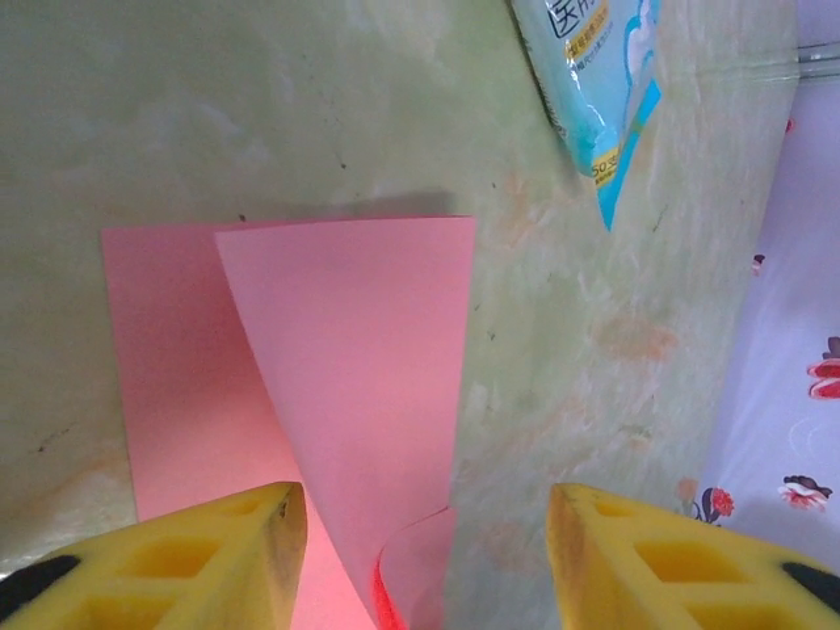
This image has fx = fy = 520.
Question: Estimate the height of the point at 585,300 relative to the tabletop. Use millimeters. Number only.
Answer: 0

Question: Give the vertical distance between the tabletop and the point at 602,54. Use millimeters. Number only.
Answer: 21

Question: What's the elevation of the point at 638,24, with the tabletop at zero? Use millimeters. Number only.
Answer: 21

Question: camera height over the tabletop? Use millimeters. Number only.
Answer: 100

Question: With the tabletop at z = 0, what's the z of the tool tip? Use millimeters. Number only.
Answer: 46

